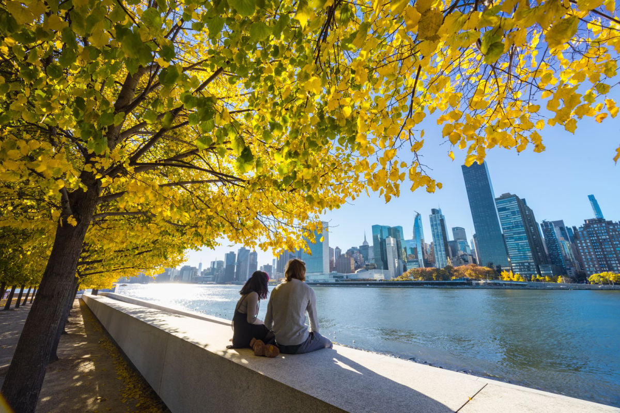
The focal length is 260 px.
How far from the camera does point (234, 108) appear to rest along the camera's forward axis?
15.2 feet

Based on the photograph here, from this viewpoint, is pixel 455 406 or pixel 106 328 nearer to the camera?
pixel 455 406

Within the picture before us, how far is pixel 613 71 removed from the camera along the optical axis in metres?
1.81

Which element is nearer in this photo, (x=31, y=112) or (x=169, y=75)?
(x=169, y=75)

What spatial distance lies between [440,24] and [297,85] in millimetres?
1506

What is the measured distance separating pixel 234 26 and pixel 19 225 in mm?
4763

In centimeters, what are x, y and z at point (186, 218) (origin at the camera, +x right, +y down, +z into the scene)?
(-191, 18, 403)

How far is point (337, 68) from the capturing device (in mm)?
2432

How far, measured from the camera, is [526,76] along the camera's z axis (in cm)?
231

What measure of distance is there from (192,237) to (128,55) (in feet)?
13.0

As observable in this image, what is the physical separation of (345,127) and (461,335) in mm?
18568

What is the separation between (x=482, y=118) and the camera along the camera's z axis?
2.28 m

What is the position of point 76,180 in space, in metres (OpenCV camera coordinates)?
(-3.10, -0.35, 3.47)

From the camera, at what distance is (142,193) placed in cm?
348

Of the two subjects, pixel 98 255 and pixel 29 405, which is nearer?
pixel 29 405

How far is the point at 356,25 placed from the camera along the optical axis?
2.57 m

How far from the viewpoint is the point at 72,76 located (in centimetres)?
328

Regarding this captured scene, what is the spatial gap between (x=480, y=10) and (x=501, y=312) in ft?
113

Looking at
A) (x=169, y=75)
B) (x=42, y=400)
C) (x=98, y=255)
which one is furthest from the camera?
(x=98, y=255)

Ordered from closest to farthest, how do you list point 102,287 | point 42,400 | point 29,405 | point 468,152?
point 468,152 < point 29,405 < point 42,400 < point 102,287

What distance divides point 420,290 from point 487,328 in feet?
195

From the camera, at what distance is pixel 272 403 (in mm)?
2375

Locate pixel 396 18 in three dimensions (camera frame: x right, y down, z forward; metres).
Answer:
(0.70, -1.51, 2.10)
